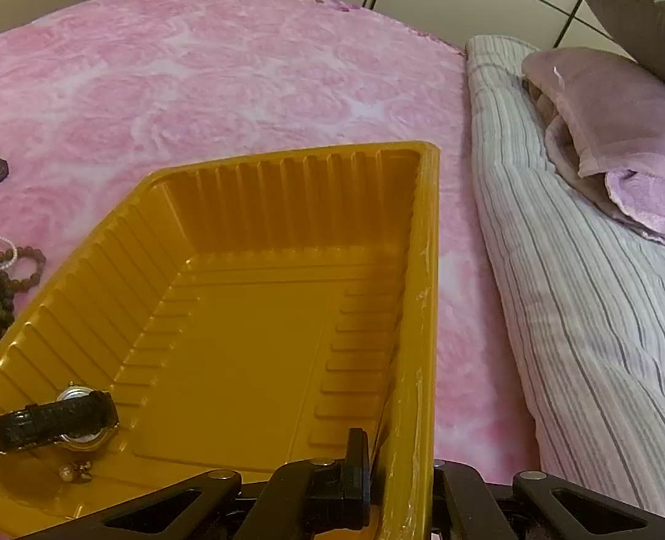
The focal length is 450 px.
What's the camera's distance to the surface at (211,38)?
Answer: 70.4 cm
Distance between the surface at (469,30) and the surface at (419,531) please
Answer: 223.5 cm
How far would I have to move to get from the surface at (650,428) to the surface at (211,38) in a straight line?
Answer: 79.8 cm
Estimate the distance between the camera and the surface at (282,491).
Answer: 7.7 cm
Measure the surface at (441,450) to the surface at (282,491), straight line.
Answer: 21.1 cm
